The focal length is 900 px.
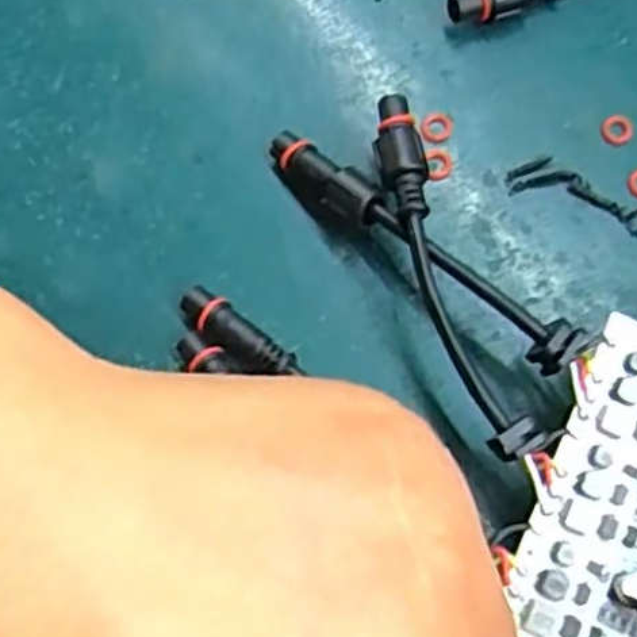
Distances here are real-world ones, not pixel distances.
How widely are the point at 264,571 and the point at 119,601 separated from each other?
0.02 meters

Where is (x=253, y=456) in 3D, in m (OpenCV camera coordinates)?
(-0.009, 0.019, 0.125)

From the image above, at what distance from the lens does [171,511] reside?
119 millimetres

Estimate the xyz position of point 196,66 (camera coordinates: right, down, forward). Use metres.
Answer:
(-0.034, -0.071, 0.253)

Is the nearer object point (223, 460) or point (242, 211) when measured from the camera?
point (223, 460)

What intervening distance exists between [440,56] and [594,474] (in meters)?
0.12

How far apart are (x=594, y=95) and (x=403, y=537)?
0.17 metres

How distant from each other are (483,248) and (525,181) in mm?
23

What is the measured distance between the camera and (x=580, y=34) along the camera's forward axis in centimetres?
25.5

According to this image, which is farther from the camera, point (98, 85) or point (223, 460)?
point (98, 85)

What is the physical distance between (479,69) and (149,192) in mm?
99

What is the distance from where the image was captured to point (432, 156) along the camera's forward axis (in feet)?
0.80

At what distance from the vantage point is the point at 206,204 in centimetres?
24.5

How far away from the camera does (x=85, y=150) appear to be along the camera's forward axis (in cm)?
24.6

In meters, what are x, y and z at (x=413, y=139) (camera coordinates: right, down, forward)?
(0.024, -0.044, 0.221)

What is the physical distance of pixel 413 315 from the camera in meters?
0.24

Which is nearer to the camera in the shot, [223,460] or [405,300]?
[223,460]

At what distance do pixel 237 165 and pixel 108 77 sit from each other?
44 millimetres

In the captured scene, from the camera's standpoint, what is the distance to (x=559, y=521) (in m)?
0.20

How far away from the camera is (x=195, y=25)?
0.26 metres

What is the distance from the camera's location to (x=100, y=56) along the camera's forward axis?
253mm
